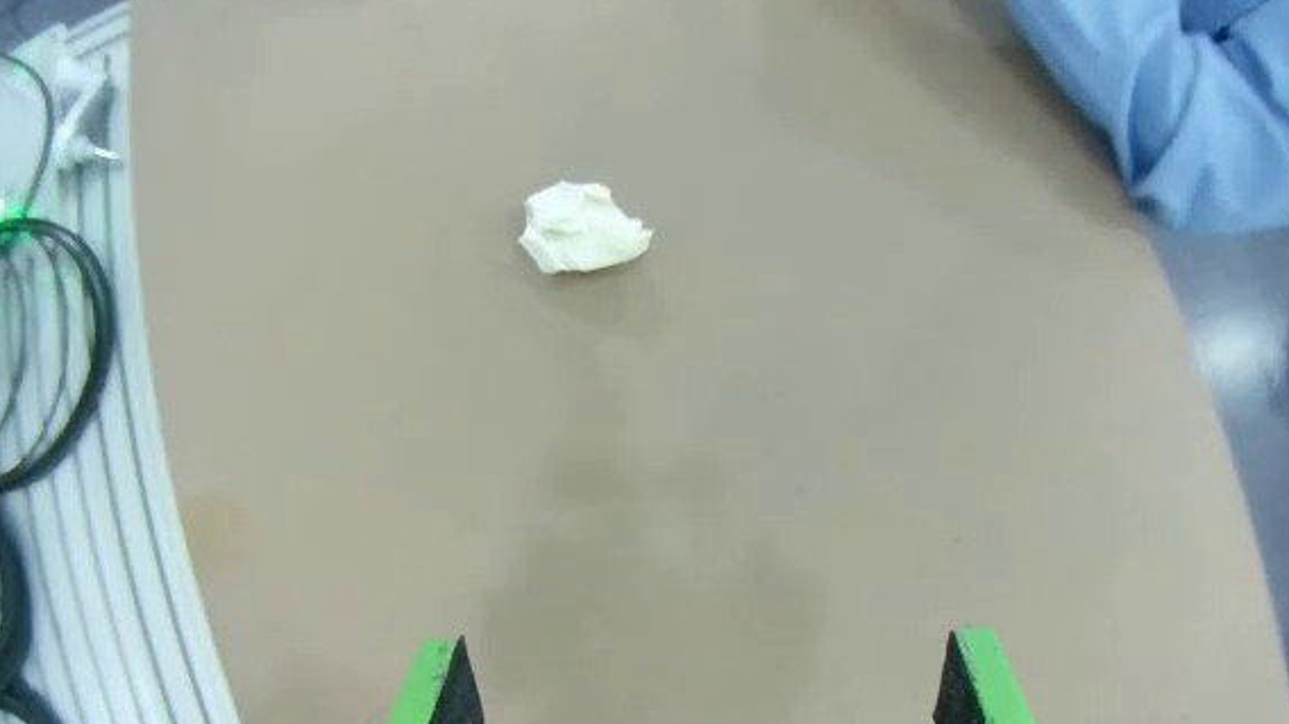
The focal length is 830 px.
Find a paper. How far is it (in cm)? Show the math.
Position in the image: (582, 228)
Opposite edges: (525, 228), (650, 228)
Apparent span = 650 − 525 = 125 px
Real span ≈ 6.5 cm
Depth = focal length × real span ÷ apparent span = 830 × 6.5 ÷ 125 = 43.2 cm
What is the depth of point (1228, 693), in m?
0.43
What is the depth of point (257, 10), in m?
0.42
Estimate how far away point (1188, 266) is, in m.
1.51
